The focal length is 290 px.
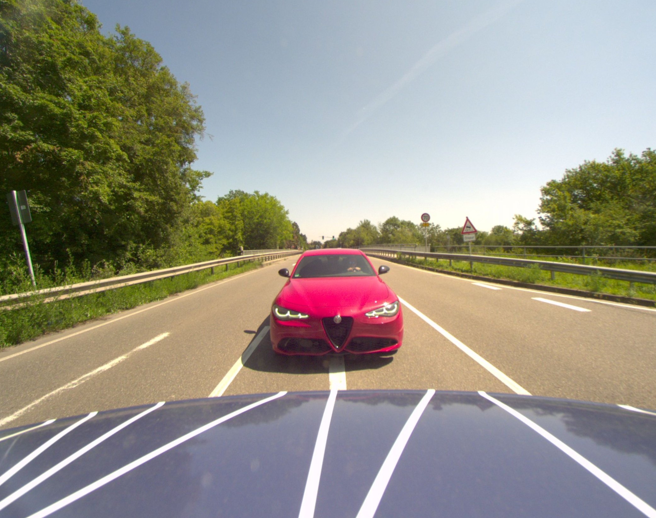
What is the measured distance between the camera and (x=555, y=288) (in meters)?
8.56

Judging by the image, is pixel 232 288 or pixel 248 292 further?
pixel 232 288

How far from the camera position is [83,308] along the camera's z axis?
6691mm

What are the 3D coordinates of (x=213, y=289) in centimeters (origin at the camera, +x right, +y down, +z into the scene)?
(-456, 120, 1160)

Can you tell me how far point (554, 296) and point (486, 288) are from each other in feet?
6.41

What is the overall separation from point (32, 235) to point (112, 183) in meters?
3.09

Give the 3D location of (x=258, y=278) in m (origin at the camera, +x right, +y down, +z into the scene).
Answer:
(-3.58, 0.99, 14.83)

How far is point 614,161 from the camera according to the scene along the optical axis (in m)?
24.6

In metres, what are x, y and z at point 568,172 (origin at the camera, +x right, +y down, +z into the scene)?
(23.16, -8.32, 26.83)

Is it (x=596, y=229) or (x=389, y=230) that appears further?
(x=389, y=230)

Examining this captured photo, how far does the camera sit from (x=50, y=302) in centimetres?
581

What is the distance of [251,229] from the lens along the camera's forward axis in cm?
7158

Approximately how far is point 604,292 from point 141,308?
12.6 m

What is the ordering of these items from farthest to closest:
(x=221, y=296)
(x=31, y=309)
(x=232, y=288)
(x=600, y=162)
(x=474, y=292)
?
(x=600, y=162)
(x=232, y=288)
(x=221, y=296)
(x=474, y=292)
(x=31, y=309)

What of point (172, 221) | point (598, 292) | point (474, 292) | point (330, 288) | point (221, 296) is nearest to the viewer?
point (330, 288)

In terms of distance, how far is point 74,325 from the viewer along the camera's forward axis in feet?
19.5

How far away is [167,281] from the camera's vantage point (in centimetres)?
1018

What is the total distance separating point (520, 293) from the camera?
874 cm

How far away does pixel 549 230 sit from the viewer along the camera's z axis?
2268 cm

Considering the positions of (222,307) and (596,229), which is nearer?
(222,307)

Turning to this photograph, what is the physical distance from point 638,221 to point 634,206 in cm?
155

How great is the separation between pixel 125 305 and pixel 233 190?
242ft

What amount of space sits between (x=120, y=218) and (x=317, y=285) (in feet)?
40.2
